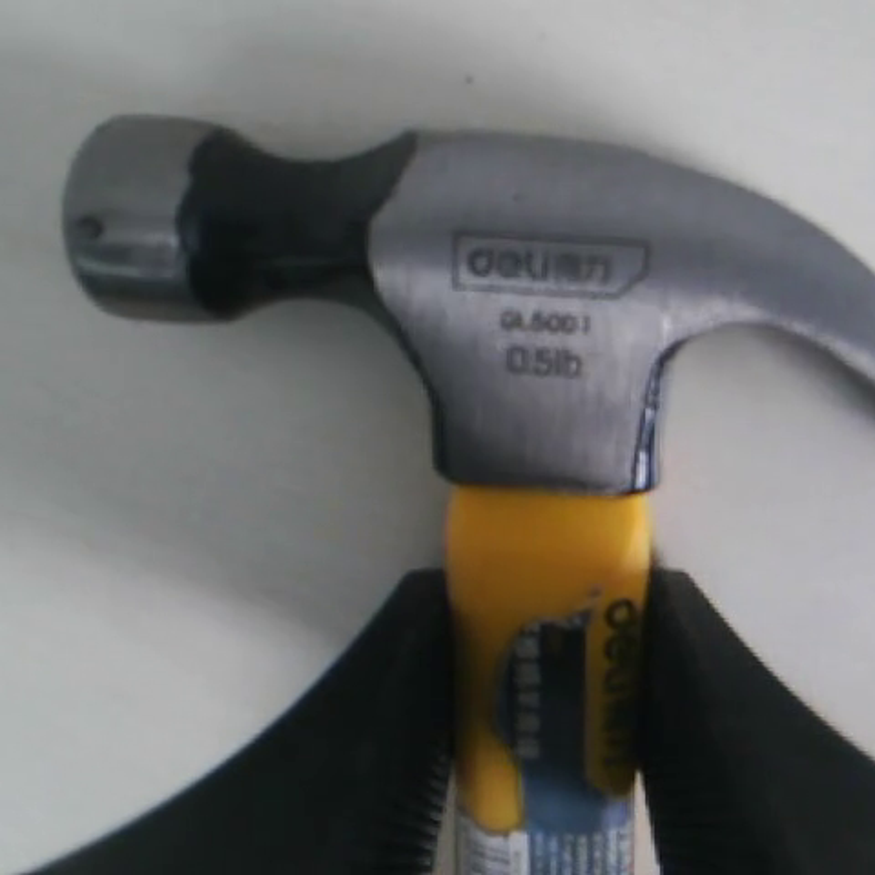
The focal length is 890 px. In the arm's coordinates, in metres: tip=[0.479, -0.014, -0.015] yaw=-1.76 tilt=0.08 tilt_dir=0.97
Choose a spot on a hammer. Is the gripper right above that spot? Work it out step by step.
Hammer: pixel (540, 272)
Going straight down, the gripper lands at: (556, 636)
Offset right in the image ≈ -0.001 m
Offset up in the image ≈ 0.052 m
Image right, in the arm's axes = (cos(yaw), sin(yaw)) = (cos(-1.76), sin(-1.76)) = (-0.188, -0.982)
Image up, in the arm's axes = (-sin(yaw), cos(yaw)) = (0.982, -0.188)
Move = offset right × image right + offset up × image up = -0.001 × (-0.188, -0.982) + 0.052 × (0.982, -0.188) = (0.051, -0.009) m
Target = tip + move = (0.479, -0.014) + (0.051, -0.009) = (0.530, -0.023) m
Distance to move = √(0.051² + (-0.009)²) = 0.052 m
Lined up (within 0.02 m)? 0.052 ≥ 0.02, so no
